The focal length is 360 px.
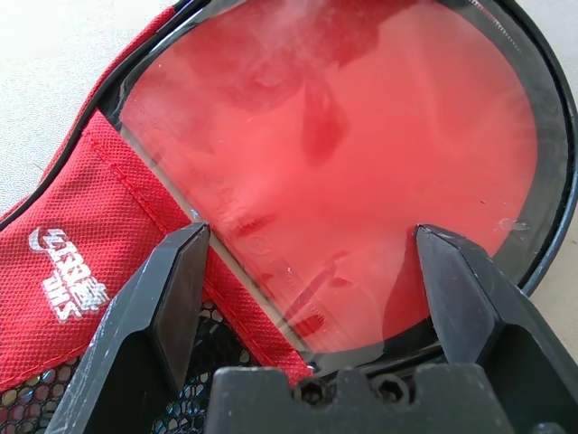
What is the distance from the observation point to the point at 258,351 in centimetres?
11.6

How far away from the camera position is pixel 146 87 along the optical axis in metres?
0.149

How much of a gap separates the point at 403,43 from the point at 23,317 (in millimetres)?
178

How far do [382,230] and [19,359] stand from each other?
0.127 meters

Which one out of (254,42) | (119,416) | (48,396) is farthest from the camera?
(254,42)

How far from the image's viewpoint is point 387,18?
0.505ft

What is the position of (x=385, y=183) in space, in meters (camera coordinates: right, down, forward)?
(0.039, -0.013, 0.136)

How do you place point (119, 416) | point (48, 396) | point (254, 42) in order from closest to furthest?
1. point (119, 416)
2. point (48, 396)
3. point (254, 42)

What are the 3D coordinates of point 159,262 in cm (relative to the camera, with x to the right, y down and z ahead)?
(-3.3, 1.2, 9.3)

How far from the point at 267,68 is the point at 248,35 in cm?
1.8

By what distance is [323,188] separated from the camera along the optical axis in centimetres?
13.6

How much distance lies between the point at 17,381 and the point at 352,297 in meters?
0.111

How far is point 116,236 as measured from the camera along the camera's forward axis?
0.404 ft

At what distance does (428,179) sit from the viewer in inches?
5.33

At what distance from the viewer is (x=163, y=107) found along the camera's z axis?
0.481ft

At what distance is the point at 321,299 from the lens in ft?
0.409

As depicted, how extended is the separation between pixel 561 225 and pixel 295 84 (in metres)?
0.113

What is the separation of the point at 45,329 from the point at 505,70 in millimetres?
200

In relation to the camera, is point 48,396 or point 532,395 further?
point 48,396

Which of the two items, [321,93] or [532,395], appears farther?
[321,93]

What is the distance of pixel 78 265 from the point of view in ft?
0.392

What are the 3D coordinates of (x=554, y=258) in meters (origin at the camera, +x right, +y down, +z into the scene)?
(0.095, 0.015, 0.124)

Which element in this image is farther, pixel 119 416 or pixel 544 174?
pixel 544 174
